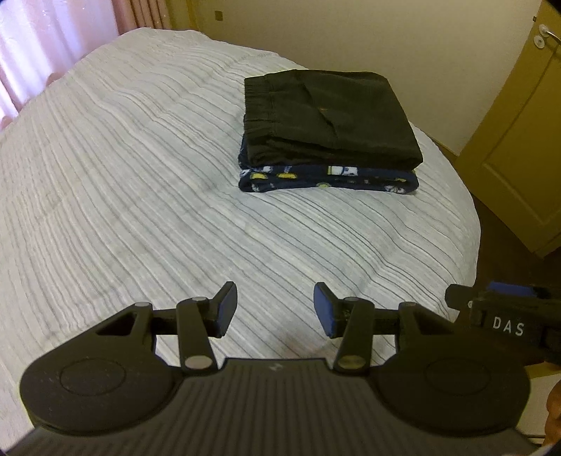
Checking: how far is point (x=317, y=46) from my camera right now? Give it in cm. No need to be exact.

~122 cm

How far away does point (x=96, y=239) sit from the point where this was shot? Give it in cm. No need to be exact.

~39 cm

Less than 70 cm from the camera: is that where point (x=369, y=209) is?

yes

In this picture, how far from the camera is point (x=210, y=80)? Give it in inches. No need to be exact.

~23 in

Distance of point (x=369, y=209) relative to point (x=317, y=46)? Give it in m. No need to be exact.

~1.29 m

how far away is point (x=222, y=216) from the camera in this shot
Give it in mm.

~417 mm

